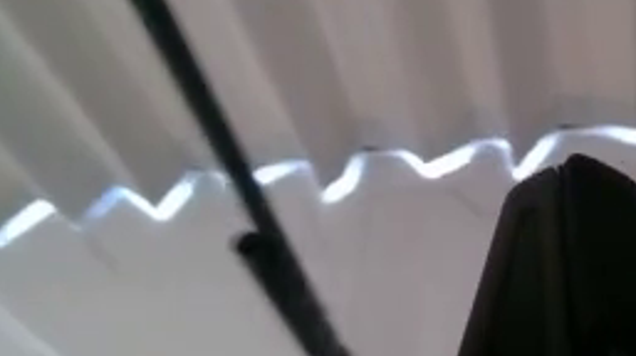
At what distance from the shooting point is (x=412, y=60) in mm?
1419

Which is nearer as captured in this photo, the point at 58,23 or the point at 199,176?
the point at 58,23

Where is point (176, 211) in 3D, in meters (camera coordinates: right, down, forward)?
(-0.273, 0.070, 1.709)

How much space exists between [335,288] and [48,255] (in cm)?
60.3

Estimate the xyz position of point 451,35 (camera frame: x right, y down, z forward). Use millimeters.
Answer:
(230, -245, 1386)

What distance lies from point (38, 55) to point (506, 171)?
0.833 m

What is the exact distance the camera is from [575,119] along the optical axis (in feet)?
4.978

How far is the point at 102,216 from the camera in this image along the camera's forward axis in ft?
5.725

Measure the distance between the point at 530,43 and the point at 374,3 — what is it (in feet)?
0.910

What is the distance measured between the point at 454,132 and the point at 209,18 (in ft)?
1.647

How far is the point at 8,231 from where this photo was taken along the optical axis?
179.7cm

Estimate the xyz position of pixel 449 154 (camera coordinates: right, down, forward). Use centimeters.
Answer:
(26.1, -4.7, 160.4)

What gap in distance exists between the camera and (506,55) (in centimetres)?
137.9

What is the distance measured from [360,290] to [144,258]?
1.445 ft

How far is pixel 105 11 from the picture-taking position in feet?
4.512

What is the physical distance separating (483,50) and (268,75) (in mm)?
377

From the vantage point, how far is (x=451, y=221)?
1.528 metres

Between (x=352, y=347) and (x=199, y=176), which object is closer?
(x=352, y=347)

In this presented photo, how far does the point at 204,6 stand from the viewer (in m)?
1.357

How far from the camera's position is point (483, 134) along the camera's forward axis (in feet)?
5.145
